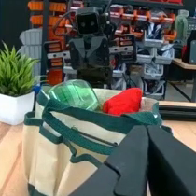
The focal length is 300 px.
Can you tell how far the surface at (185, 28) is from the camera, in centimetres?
238
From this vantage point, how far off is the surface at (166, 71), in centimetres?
242
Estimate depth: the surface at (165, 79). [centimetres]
244
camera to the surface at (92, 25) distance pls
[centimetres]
60
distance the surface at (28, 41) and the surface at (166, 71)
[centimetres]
129
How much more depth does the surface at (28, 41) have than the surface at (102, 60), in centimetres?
223
